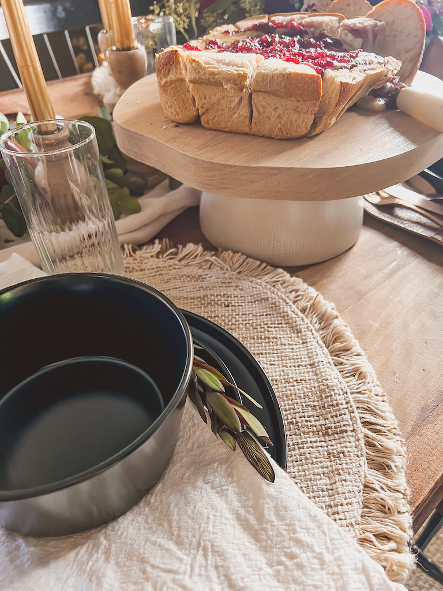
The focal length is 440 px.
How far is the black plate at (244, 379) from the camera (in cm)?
33.9
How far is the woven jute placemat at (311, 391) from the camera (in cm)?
38.5
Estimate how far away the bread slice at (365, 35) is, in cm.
61.7
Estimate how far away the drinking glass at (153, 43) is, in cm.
75.7
